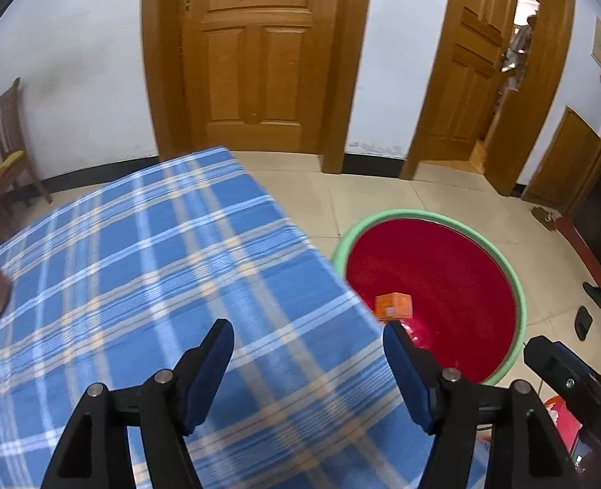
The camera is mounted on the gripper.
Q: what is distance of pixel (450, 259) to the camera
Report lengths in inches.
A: 13.2 inches.
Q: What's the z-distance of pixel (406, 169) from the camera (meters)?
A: 1.336 meters.
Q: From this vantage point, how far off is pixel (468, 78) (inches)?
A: 46.3 inches.
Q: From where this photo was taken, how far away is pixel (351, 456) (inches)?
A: 4.8 inches.
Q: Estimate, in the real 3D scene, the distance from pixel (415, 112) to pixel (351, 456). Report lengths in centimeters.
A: 136.6 centimeters.
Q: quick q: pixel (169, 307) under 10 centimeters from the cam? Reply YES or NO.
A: NO.
